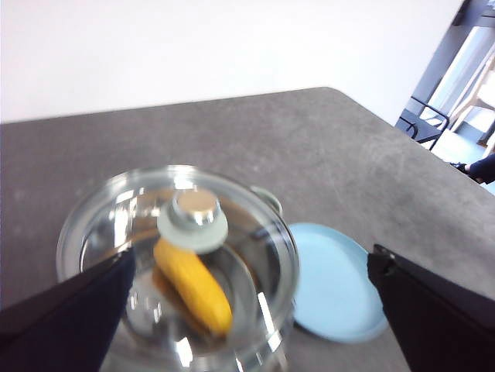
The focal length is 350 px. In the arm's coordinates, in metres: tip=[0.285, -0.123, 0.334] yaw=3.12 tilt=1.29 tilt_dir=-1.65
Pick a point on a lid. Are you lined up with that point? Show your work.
Lid: at (179, 256)
Going straight down, the gripper lands: below the image
Gap right in the image ≈ -0.042 m
Gap up in the image ≈ 0.189 m
Image right, in the arm's axes = (cos(yaw), sin(yaw)) = (cos(3.12), sin(3.12)) = (-1.000, 0.022)
Image up, in the arm's axes = (-sin(yaw), cos(yaw)) = (-0.022, -1.000)
Move = gap right · image right + gap up · image up = -0.042 · (-1.000, 0.022) + 0.189 · (-0.022, -1.000) = (0.038, -0.190) m
Target = tip + move = (0.285, -0.123) + (0.038, -0.190) = (0.323, -0.313) m
Length of the move = √(0.038² + (-0.190)²) = 0.194 m
Lined up (within 0.02 m)? 0.194 ≥ 0.02, so no
